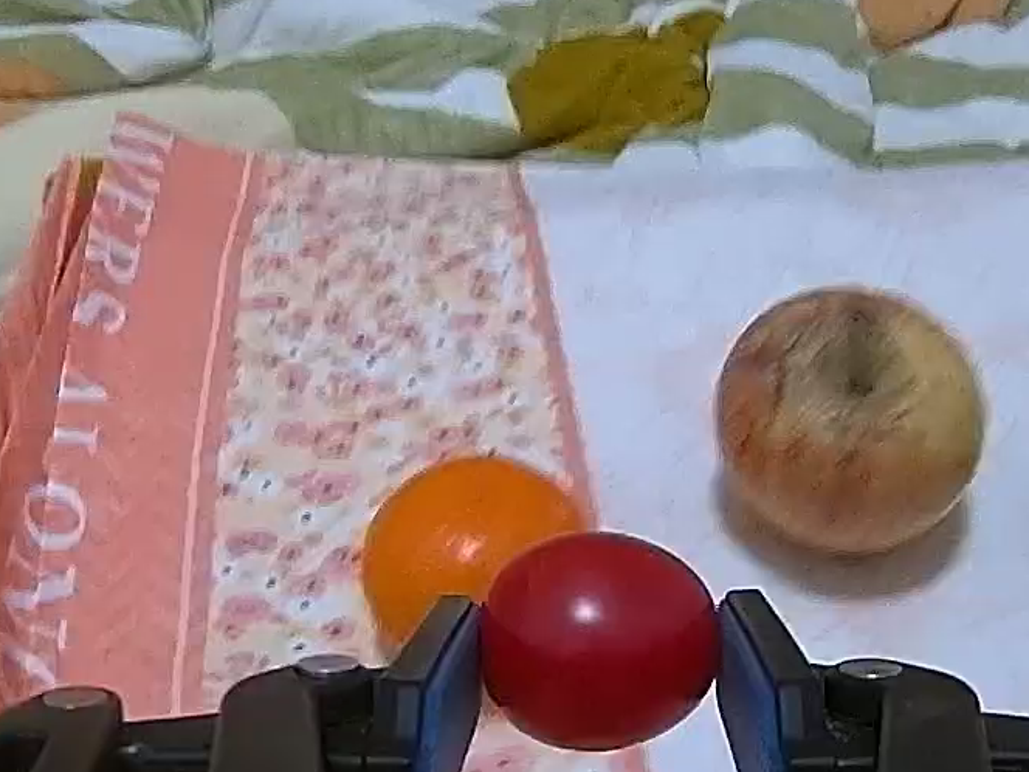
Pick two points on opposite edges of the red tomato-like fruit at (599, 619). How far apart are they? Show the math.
True size ≈ 2.8 cm
Edges: (599, 532), (599, 749)
Size in pixels = 749 - 532 = 217 px
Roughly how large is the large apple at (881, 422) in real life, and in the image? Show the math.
True size ≈ 7.0 cm
Edges: (716, 422), (983, 422)
Size in pixels = 983 - 716 = 267 px
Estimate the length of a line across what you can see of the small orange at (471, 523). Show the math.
True size ≈ 5.2 cm
Edges: (363, 584), (550, 480)
Size in pixels = sqrt((550 - 363)^2 + (584 - 480)^2) = 214 px
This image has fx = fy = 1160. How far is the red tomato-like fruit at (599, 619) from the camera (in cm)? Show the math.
Distance from the camera = focal length * true size / size in pixels = 1160 * 2.8 / 217 = 15.0 cm
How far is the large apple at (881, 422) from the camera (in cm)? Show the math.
Distance from the camera = focal length * true size / size in pixels = 1160 * 7.0 / 267 = 30.4 cm
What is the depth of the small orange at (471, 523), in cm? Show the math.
Distance from the camera = focal length * true size / size in pixels = 1160 * 5.2 / 214 = 28.2 cm
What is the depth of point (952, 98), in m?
0.908
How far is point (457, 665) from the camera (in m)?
0.130
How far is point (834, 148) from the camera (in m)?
0.759
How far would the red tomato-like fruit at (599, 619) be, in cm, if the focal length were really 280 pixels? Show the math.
Distance from the camera = focal length * true size / size in pixels = 280 * 2.8 / 217 = 3.6 cm
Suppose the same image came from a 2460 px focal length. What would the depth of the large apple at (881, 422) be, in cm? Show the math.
Distance from the camera = focal length * true size / size in pixels = 2460 * 7.0 / 267 = 64.5 cm
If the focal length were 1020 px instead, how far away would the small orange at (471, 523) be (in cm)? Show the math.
Distance from the camera = focal length * true size / size in pixels = 1020 * 5.2 / 214 = 24.8 cm
